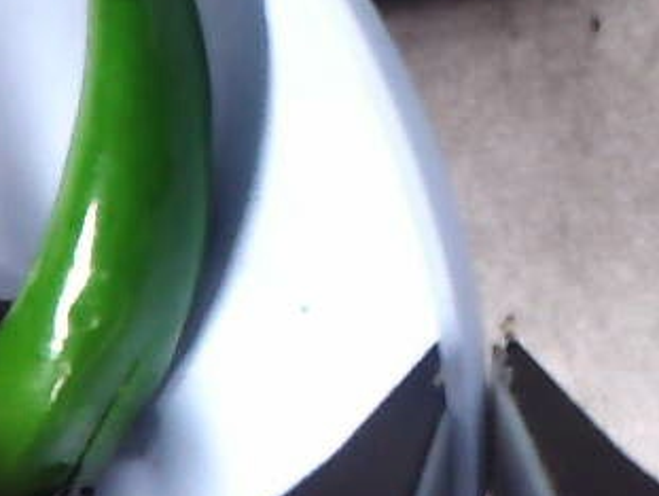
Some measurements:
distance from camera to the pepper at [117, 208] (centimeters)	15.5
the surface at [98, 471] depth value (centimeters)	19.8
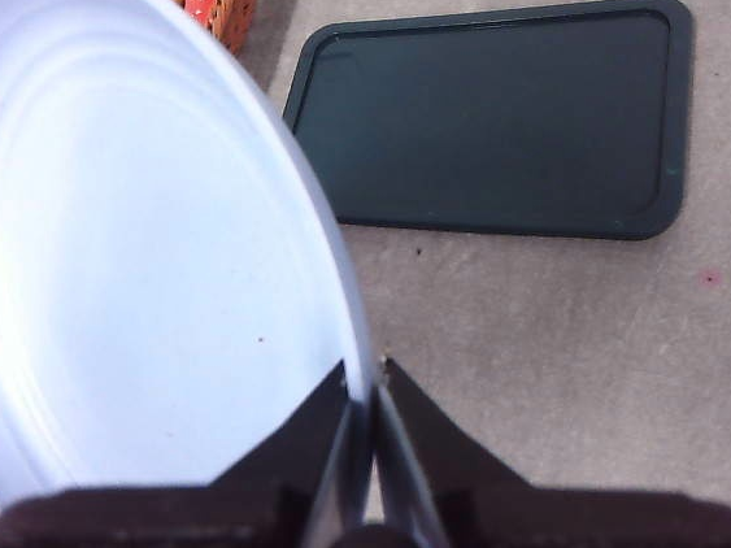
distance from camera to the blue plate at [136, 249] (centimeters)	18.0
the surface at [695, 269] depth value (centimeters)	31.3
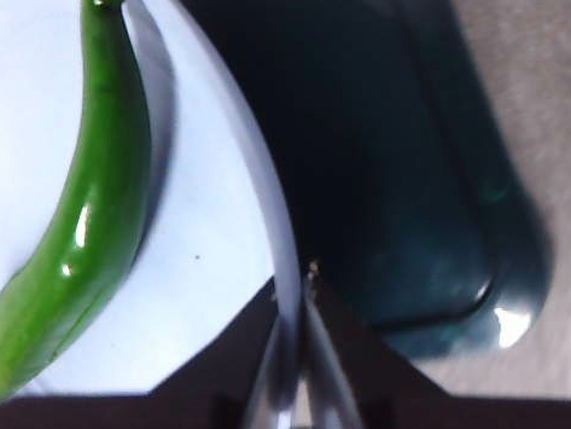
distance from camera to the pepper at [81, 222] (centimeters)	15.0
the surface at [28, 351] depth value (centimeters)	17.7
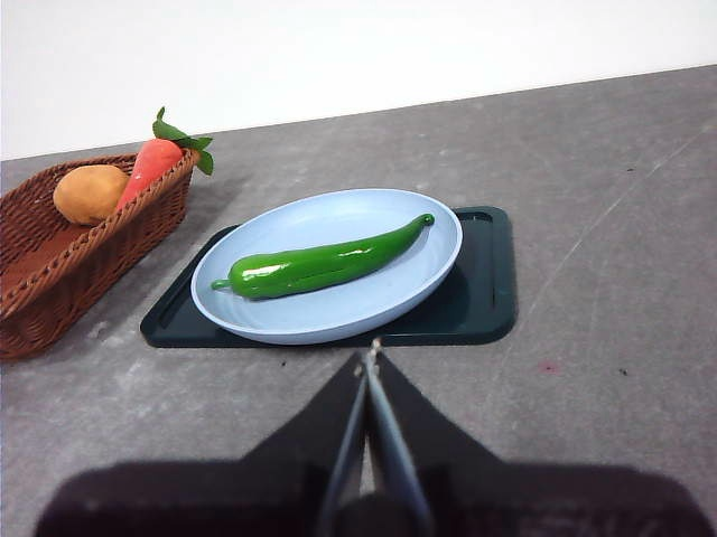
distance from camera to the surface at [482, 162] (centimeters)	51.9
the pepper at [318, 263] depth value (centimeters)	36.2
